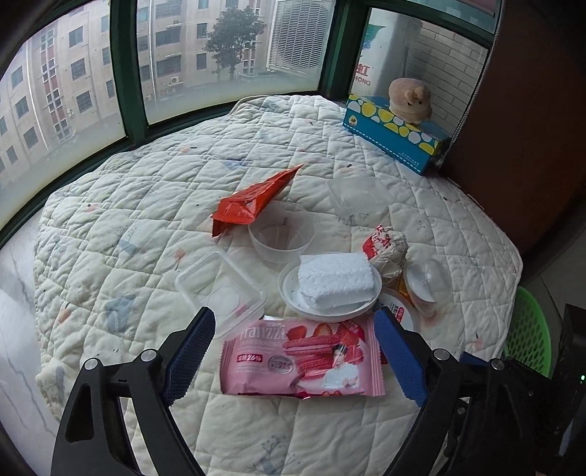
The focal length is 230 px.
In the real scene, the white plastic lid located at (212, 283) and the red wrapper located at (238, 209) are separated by 8.1 cm, point to point.
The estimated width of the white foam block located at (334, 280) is 6.1 cm.
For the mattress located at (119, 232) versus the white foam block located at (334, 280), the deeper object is the mattress.
